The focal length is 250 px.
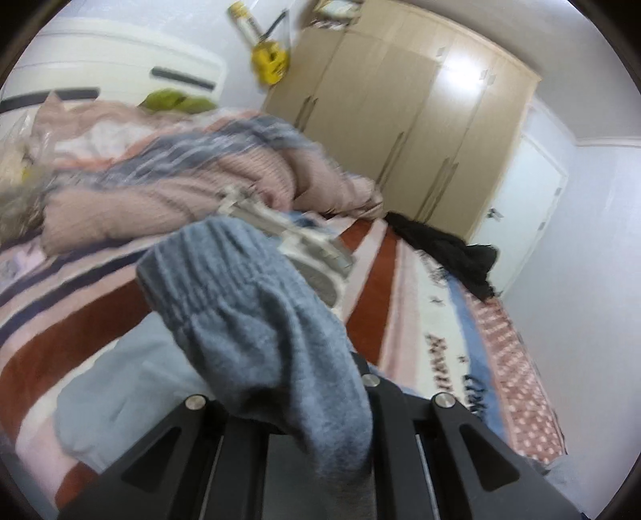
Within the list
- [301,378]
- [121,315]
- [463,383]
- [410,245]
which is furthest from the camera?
[410,245]

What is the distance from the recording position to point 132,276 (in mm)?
285

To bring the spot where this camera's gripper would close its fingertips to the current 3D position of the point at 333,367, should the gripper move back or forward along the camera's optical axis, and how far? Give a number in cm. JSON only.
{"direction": "back", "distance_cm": 7.1}

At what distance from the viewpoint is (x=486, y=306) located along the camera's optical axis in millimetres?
797

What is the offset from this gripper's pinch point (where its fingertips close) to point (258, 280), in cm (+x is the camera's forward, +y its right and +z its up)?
(-6.9, -1.5, 3.2)

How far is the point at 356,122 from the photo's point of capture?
1.73m

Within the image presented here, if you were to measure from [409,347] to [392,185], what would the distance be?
1719 mm

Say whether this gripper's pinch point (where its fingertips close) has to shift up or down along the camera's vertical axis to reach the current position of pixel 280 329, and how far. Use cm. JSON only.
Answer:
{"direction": "up", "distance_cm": 2.0}

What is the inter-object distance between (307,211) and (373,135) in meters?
1.35

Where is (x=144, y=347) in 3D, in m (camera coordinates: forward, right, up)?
(0.171, -0.155, -0.069)

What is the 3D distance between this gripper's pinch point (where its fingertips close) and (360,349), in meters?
0.26

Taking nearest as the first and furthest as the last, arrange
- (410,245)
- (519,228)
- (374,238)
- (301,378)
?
(301,378) → (374,238) → (410,245) → (519,228)

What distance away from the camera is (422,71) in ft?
4.52

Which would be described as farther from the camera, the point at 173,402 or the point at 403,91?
the point at 403,91

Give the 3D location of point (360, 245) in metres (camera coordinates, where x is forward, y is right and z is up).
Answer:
(0.780, 0.135, 0.079)

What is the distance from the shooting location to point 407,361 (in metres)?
0.38

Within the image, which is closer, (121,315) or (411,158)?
(121,315)

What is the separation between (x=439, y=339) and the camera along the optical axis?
0.47 metres

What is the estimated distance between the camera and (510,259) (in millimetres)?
2224

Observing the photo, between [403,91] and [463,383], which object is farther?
[403,91]

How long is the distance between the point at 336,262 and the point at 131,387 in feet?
1.19

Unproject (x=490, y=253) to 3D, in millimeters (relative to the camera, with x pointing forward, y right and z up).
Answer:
(832, 707, 67)

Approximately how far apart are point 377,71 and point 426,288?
1.88m

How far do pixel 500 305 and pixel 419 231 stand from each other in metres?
0.53

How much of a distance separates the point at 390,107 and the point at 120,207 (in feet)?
6.49

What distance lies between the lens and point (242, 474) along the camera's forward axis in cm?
3.9

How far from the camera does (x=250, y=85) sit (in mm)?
1569
